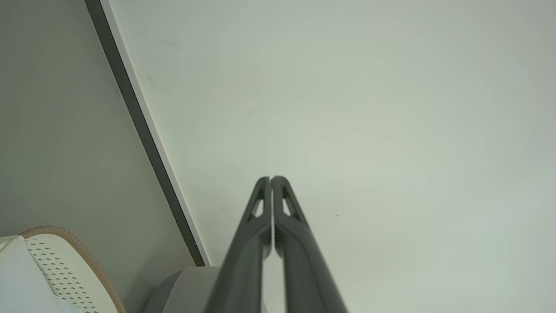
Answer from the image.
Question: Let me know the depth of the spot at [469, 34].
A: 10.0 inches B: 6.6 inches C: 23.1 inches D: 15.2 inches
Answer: C

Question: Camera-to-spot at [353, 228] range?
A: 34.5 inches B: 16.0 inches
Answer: A

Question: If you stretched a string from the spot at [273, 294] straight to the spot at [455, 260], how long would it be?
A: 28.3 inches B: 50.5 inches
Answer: A

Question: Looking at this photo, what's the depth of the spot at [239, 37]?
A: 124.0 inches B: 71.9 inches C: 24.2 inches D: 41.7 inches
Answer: C

